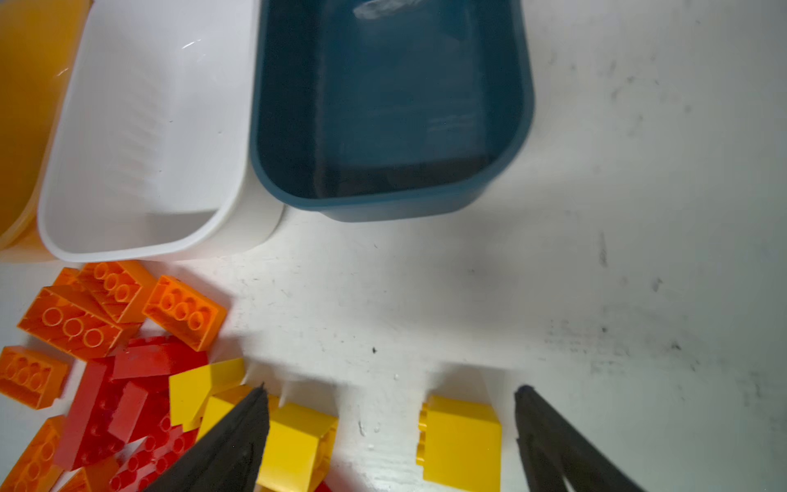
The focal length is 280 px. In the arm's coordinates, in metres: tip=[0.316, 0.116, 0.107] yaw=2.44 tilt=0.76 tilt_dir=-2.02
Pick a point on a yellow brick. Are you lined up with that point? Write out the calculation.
Yellow brick: pixel (460, 443)
Spot straight below the gripper: (422, 361)
Gap right in the picture ~ 0.022 m
Gap up in the picture ~ -0.034 m
Picture right, in the arm's axes = (cos(yaw), sin(yaw)) = (cos(2.44), sin(2.44)) = (-0.764, 0.645)
Picture up, in the arm's axes = (-sin(yaw), cos(yaw)) = (-0.645, -0.764)
Move = gap right * picture right + gap up * picture up = 0.022 * (-0.764, 0.645) + (-0.034) * (-0.645, -0.764) = (0.005, 0.040) m
Target = tip + move = (0.316, 0.116) + (0.005, 0.040) = (0.321, 0.156) m
Length of the move = sqrt(0.005**2 + 0.040**2) = 0.040 m
Lined up (within 0.02 m)? 0.040 >= 0.02, so no
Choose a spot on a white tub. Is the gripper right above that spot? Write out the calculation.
White tub: pixel (154, 190)
Spot straight below the gripper: (422, 361)
Gap right in the picture ~ -0.244 m
Gap up in the picture ~ 0.137 m
Picture right, in the arm's axes = (cos(yaw), sin(yaw)) = (cos(2.44), sin(2.44)) = (-0.764, 0.645)
Picture up, in the arm's axes = (-sin(yaw), cos(yaw)) = (-0.645, -0.764)
Move = gap right * picture right + gap up * picture up = -0.244 * (-0.764, 0.645) + 0.137 * (-0.645, -0.764) = (0.098, -0.262) m
Target = tip + move = (0.316, 0.116) + (0.098, -0.262) = (0.414, -0.146) m
Length of the move = sqrt(0.098**2 + (-0.262)**2) = 0.280 m
Lined up (within 0.02 m)? 0.280 >= 0.02, so no
